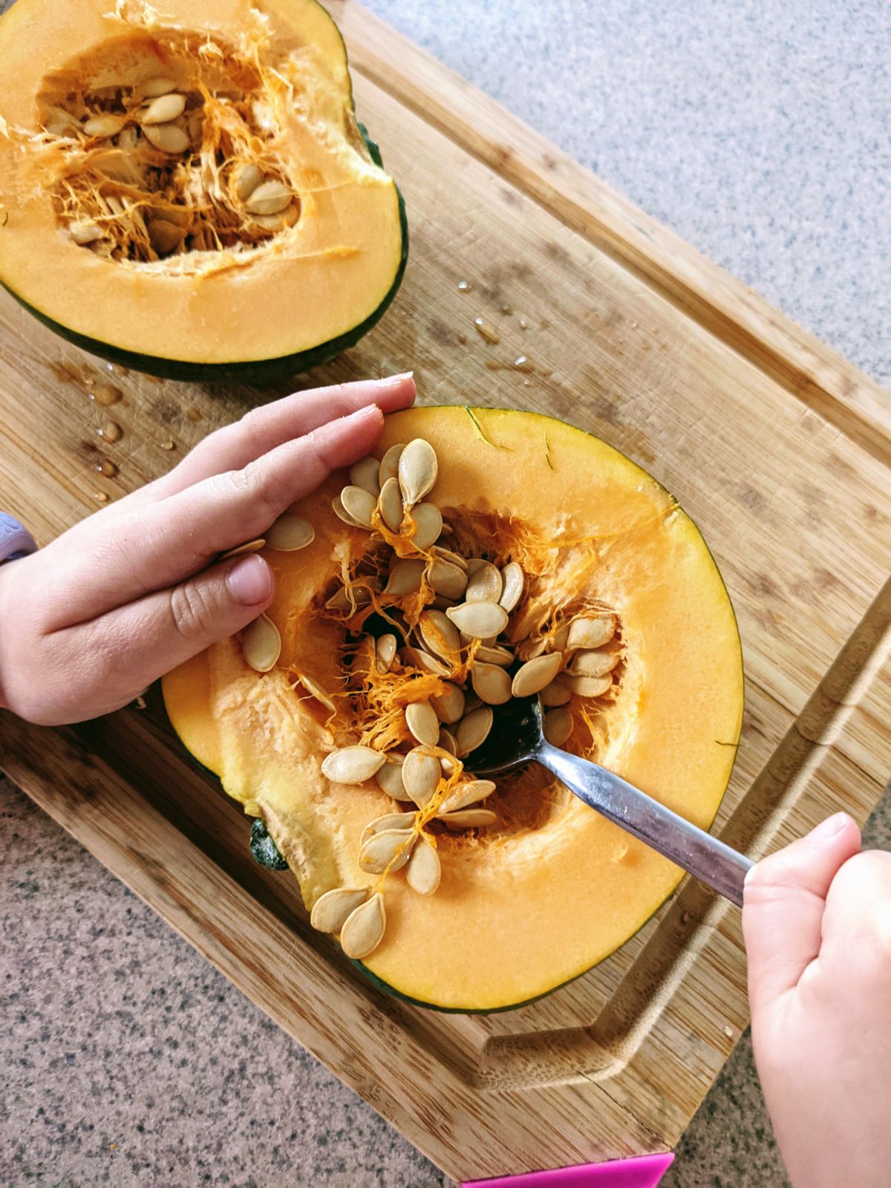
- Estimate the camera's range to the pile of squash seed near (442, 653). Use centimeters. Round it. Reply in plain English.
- Estimated at 31 centimetres.
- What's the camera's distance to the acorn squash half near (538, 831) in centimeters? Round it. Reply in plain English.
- It's about 30 centimetres away.
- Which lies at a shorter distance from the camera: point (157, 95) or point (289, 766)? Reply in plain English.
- The nearer one is point (289, 766).
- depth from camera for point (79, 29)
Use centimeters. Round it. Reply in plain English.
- I'd estimate 32 centimetres.
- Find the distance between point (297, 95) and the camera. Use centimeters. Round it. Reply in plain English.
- Depth: 33 centimetres.
